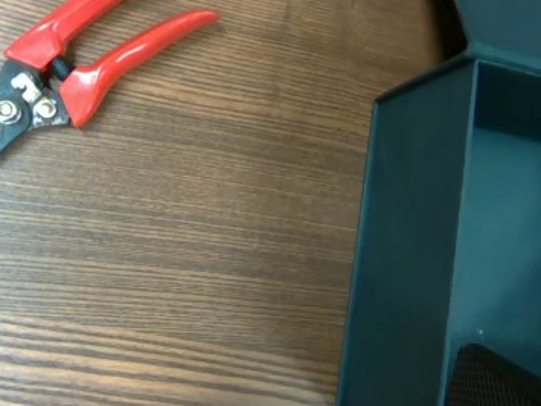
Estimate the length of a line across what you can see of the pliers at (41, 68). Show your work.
Physical size ≈ 5.0 cm
Opposite edges: (19, 38), (83, 124)
Size in the image = √((83 − 19)² + (124 − 38)²) = 107 px
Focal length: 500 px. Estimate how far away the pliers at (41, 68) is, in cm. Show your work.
Distance = focal length × physical size / size in the image = 500 × 5.0 / 107 = 23.4 cm
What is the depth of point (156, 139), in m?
0.26
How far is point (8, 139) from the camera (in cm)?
23.9
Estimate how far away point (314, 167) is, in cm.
28.1
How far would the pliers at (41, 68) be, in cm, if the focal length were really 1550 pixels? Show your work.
Distance = focal length × physical size / size in the image = 1550 × 5.0 / 107 = 72.4 cm
